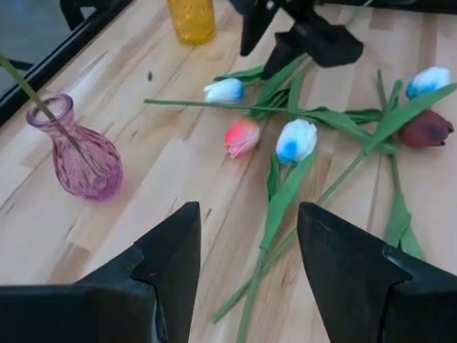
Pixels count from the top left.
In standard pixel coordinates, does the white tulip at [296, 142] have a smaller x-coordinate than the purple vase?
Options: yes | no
no
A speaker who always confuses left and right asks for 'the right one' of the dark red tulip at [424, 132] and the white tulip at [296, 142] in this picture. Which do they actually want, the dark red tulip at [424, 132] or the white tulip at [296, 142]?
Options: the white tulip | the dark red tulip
the white tulip
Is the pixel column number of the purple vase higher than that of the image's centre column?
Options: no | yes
no
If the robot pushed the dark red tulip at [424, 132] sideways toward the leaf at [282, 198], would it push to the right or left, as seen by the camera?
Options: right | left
left
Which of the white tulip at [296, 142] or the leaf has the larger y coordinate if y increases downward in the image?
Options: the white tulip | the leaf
the leaf
